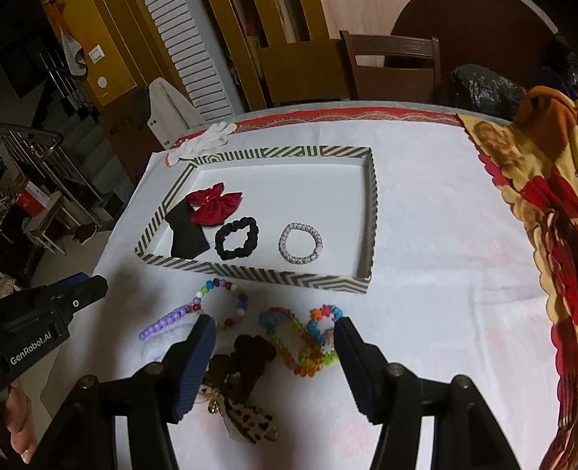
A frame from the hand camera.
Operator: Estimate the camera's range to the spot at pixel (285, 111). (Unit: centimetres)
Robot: approximately 57.2cm
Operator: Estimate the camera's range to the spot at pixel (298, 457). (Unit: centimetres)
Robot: approximately 15.5cm
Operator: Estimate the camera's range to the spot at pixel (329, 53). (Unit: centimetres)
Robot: approximately 74.2cm
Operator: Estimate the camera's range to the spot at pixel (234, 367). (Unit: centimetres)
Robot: approximately 20.6cm
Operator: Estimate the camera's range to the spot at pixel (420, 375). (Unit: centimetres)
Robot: approximately 18.2cm
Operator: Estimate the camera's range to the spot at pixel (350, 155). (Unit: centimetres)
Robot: approximately 36.3cm
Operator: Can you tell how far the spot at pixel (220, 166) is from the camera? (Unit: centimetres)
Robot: approximately 44.1cm
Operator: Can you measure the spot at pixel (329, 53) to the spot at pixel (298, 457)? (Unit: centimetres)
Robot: approximately 109.2cm
